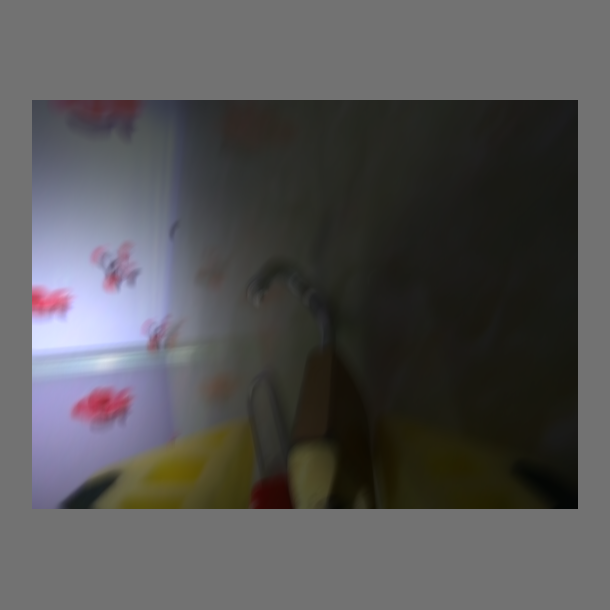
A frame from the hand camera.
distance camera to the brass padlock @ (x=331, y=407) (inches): 3.1
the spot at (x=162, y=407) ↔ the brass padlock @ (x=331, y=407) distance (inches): 33.0
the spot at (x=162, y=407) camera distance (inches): 31.6
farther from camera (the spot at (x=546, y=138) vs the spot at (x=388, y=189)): spot at (x=388, y=189)
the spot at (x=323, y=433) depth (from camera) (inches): 2.8
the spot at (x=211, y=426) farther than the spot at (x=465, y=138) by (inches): 10.9
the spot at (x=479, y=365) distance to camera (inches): 3.1
